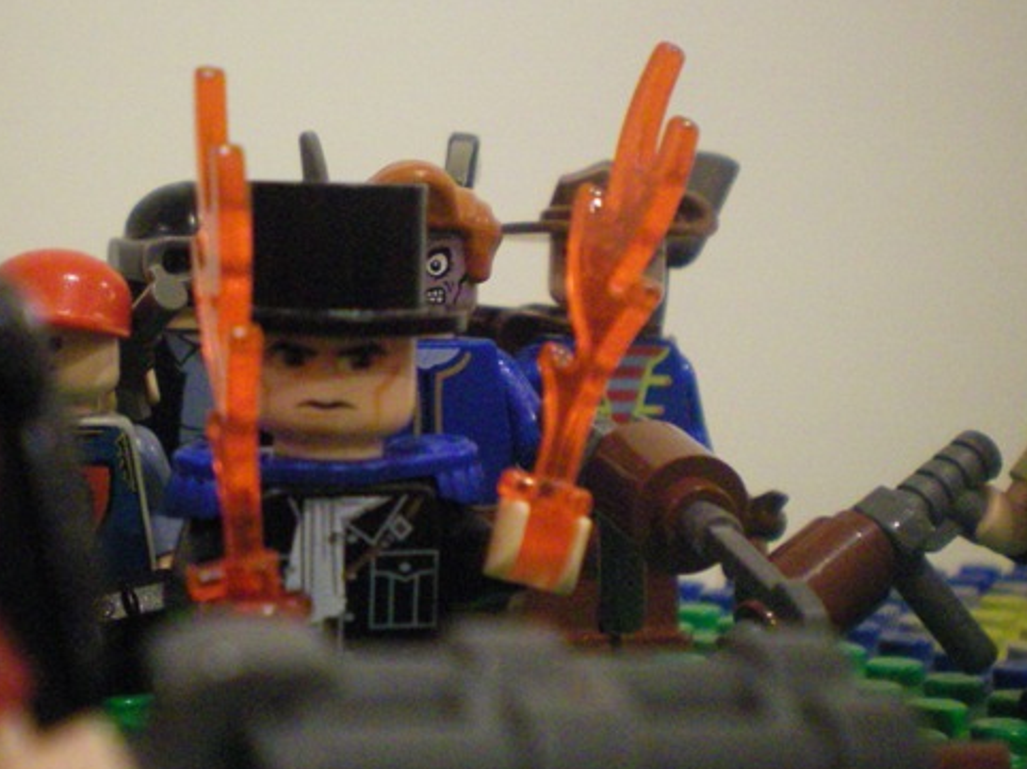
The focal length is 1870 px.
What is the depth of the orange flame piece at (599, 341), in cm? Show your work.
Edge pixels: (672, 44), (526, 589)
Physical span ≈ 3.1 cm
Span in pixels = √((672 - 526)² + (589 - 44)²) = 564 px
Depth = focal length · physical span / span in pixels = 1870 · 3.1 / 564 = 10.3 cm
